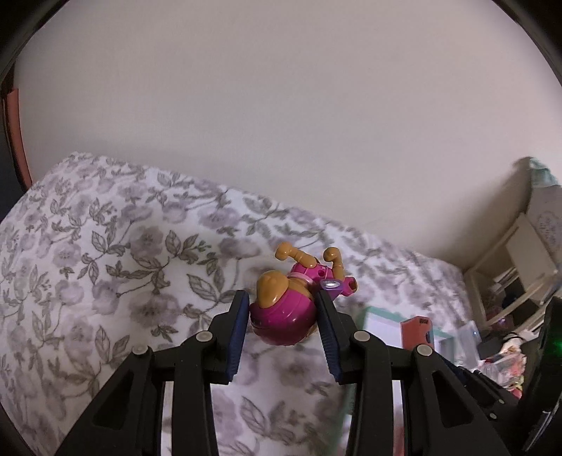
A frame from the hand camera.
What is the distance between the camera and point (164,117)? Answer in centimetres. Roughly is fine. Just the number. 37
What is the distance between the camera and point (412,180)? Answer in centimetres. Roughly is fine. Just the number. 38
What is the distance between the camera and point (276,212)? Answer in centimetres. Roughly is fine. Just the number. 43
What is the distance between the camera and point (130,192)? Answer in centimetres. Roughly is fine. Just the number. 37
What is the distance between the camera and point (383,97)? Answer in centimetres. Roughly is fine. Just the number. 29
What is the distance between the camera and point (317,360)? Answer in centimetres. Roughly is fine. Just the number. 26
